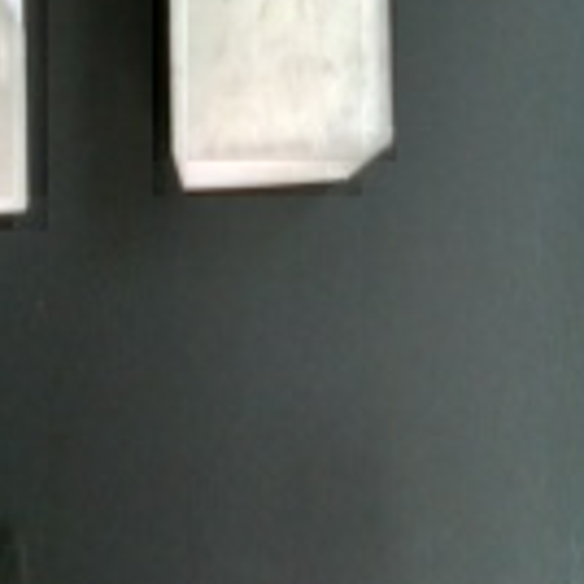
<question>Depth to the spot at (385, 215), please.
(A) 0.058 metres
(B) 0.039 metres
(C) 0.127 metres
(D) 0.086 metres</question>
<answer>(C)</answer>
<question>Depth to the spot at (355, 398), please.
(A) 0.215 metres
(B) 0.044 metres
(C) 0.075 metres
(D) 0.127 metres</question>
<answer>(D)</answer>
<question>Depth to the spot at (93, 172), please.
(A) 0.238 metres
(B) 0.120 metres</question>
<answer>(B)</answer>
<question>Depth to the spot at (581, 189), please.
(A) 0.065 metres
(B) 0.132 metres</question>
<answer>(B)</answer>
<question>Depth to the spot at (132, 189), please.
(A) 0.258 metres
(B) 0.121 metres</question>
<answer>(B)</answer>
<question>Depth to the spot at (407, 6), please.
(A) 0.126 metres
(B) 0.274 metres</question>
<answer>(A)</answer>
